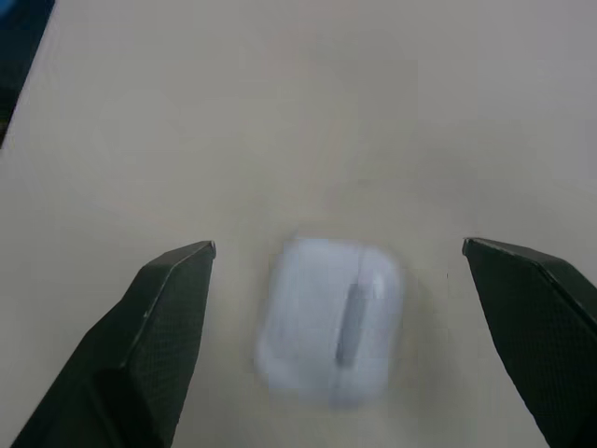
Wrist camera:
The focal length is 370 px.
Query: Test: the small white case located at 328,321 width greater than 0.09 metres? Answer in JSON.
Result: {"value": false}
